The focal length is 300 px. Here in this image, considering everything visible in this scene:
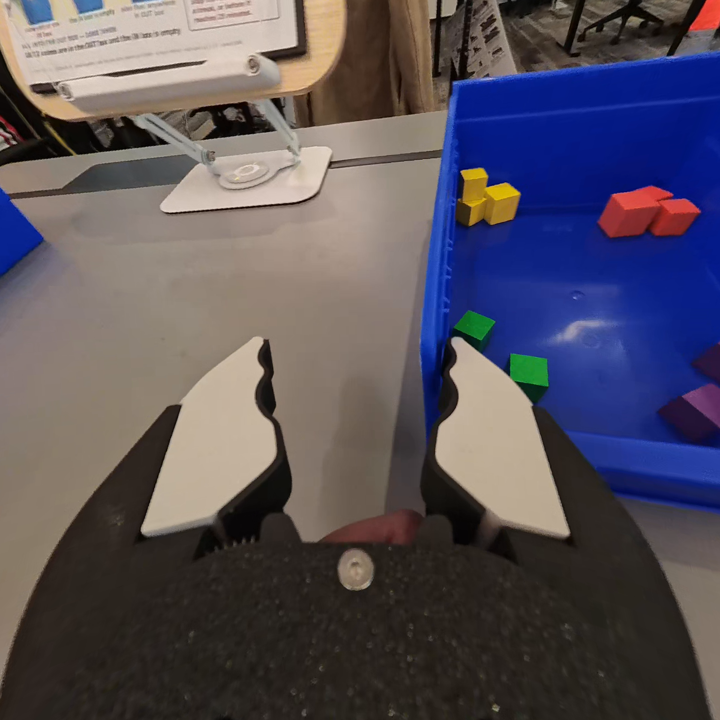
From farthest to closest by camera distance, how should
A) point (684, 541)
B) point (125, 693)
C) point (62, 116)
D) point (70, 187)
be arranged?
point (70, 187), point (62, 116), point (684, 541), point (125, 693)

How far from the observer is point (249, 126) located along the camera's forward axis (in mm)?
2434

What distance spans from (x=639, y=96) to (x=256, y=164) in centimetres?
42.8

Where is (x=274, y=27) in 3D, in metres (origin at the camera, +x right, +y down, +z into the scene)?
(-0.073, -0.282, 0.256)

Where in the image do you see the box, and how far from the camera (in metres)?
(440, 272), 0.136 metres

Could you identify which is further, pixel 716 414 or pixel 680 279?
pixel 680 279

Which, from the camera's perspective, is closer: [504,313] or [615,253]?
[504,313]

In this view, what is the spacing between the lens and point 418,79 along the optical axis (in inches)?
50.03

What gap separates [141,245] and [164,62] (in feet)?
0.603

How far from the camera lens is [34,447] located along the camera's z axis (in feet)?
0.707

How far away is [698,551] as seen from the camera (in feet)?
0.445

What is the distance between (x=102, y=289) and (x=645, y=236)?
1.714 feet

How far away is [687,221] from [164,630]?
1.254 feet

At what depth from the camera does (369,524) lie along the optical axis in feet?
0.520

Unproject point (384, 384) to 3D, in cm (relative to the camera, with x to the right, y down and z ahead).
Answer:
(1.7, 1.7, 20.9)

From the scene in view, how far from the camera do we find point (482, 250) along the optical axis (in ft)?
0.909

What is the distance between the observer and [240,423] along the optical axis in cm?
8.1

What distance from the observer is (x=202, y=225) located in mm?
378
